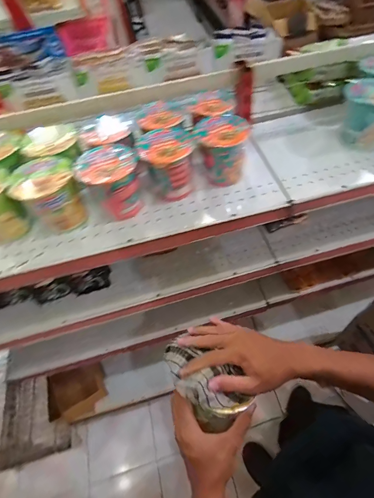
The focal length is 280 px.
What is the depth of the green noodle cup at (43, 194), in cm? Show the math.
Opposite edges: (36, 158), (59, 233)
Actual size ~ 14.8 cm
Apparent size = sqrt((59 - 36)**2 + (233 - 158)**2) = 78 px
Depth = focal length * actual size / apparent size = 280 * 14.8 / 78 = 53.1 cm
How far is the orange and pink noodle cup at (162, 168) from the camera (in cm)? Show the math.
Opposite edges: (168, 128), (168, 201)
Actual size ~ 14.6 cm
Apparent size = 201 - 128 = 73 px
Depth = focal length * actual size / apparent size = 280 * 14.6 / 73 = 56.0 cm
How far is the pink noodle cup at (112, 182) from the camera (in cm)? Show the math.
Opposite edges: (115, 144), (115, 220)
Actual size ~ 14.9 cm
Apparent size = 220 - 144 = 76 px
Depth = focal length * actual size / apparent size = 280 * 14.9 / 76 = 54.9 cm
